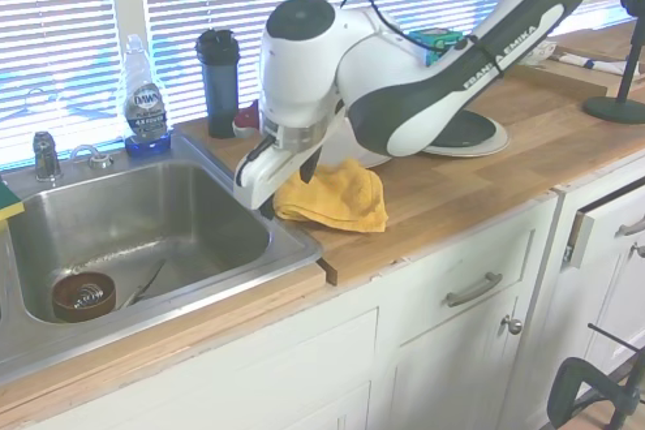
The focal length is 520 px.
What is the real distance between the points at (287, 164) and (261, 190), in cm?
5.2
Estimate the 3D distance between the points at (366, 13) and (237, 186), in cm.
26.5
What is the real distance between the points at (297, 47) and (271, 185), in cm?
22.3
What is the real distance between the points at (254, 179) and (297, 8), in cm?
21.2
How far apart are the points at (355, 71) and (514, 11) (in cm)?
16.0
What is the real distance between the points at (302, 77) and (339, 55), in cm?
4.9
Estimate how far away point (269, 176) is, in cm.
66.8
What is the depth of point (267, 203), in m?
0.738
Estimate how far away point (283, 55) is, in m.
0.533
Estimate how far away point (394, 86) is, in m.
0.525
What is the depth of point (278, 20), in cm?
54.6
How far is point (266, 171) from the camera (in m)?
0.644
